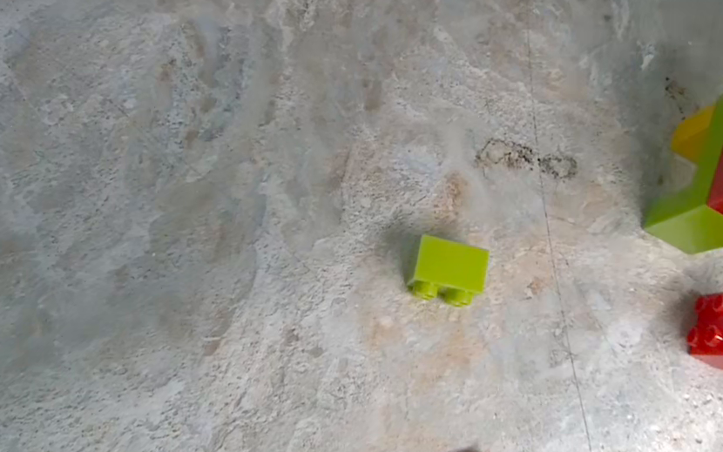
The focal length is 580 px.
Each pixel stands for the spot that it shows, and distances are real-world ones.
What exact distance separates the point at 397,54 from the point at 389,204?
76 mm

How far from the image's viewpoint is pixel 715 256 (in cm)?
29.5

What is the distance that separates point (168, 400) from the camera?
0.277 metres

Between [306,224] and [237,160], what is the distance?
0.044 m

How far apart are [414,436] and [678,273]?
0.158 metres

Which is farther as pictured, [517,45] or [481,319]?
[517,45]

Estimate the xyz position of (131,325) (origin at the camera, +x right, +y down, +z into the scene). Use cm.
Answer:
(-9.7, 4.0, 28.1)

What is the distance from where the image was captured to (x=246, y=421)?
0.276 metres

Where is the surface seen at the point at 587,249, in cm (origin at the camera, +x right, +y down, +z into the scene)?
(11.9, 1.2, 29.3)

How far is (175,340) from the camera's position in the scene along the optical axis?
28.1cm

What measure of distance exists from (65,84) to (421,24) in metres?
0.173

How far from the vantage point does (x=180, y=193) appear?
291 mm

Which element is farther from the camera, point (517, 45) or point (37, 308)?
point (517, 45)

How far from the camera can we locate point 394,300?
0.286m

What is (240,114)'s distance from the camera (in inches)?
11.75

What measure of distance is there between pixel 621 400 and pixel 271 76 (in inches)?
9.14

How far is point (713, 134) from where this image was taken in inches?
10.14

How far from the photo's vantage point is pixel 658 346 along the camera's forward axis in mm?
287

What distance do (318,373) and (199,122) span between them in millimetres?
125

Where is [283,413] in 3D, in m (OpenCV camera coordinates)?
(-0.032, 0.077, 0.277)

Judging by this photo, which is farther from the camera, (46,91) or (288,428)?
(46,91)
